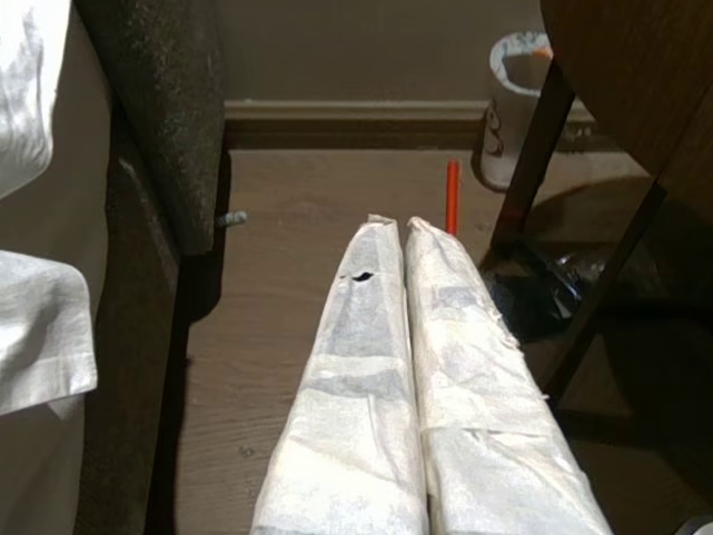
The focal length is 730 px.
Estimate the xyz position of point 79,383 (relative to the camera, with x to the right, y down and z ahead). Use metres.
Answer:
(-0.105, 0.044, 0.268)

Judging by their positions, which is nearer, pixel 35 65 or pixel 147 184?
pixel 35 65

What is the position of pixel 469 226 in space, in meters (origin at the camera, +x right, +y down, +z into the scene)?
(0.144, -0.052, 0.912)

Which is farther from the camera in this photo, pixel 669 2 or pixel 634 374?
pixel 634 374

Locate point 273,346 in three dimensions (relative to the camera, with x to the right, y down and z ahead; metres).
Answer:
(-0.094, 0.089, 0.815)

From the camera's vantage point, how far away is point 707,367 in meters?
0.800

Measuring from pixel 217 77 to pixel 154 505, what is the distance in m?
0.458

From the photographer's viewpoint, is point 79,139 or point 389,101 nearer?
point 79,139

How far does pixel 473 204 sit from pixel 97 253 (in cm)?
57.6

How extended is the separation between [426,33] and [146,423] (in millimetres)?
531

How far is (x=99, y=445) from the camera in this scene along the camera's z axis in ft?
1.576

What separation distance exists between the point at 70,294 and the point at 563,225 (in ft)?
2.459

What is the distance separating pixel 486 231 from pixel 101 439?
0.564m

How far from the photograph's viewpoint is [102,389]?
481mm

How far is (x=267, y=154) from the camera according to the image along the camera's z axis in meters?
0.978

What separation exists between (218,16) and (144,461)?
1.629ft

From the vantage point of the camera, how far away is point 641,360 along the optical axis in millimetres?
804

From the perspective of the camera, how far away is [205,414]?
0.767m

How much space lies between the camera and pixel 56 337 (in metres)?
0.263

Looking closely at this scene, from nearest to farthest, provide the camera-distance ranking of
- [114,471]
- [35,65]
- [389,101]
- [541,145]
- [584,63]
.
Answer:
1. [35,65]
2. [584,63]
3. [114,471]
4. [541,145]
5. [389,101]

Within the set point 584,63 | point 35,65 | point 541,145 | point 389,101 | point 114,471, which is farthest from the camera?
point 389,101

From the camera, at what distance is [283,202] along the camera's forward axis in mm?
930

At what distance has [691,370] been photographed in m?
0.797
